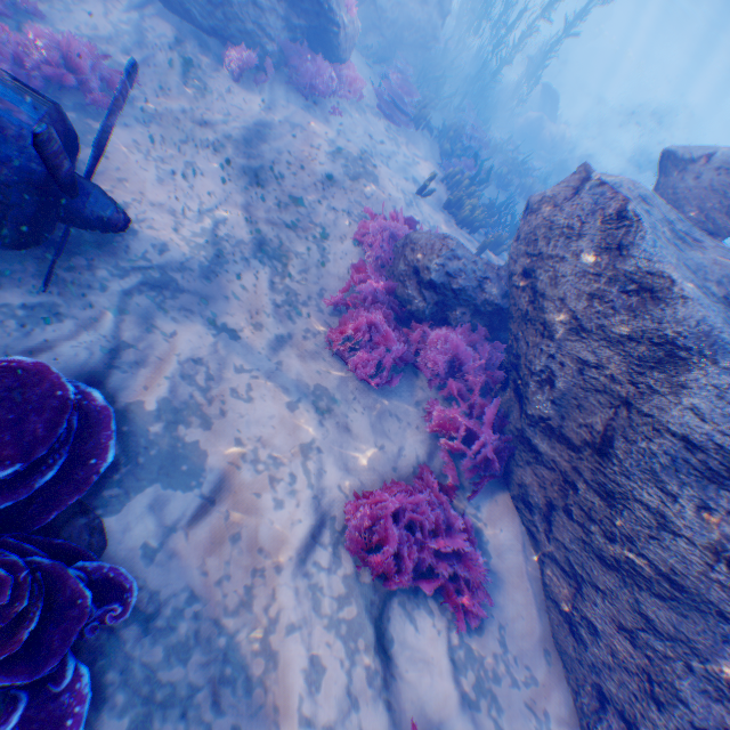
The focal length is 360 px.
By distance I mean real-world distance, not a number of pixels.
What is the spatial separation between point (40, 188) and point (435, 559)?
5564mm

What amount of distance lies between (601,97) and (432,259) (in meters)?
73.7

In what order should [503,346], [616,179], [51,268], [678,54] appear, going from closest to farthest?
1. [51,268]
2. [616,179]
3. [503,346]
4. [678,54]

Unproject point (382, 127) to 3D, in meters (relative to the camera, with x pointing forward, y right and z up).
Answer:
(10.50, 0.51, 6.84)

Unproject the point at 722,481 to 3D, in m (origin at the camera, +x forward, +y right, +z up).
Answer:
(3.38, 3.32, -1.08)

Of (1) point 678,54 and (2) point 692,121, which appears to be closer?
(1) point 678,54

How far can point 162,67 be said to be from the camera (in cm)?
713

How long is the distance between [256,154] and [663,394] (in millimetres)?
7744

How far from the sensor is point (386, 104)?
427 inches

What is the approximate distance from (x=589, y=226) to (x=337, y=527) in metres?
4.98

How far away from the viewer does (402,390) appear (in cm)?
567

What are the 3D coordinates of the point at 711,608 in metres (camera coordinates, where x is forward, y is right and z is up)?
(3.40, 3.23, -2.27)

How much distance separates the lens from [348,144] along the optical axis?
8773 mm

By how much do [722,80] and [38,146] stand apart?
65.5 metres

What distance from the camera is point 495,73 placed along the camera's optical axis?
16.8m

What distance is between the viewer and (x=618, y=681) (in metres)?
3.96

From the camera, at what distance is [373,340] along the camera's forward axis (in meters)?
5.52

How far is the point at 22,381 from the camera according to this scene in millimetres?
2557

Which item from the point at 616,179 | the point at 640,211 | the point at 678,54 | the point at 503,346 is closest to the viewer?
the point at 640,211

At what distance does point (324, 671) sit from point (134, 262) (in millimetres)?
5123

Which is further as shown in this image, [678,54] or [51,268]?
[678,54]

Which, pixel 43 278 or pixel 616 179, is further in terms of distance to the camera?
pixel 616 179

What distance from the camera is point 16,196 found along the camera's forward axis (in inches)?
135
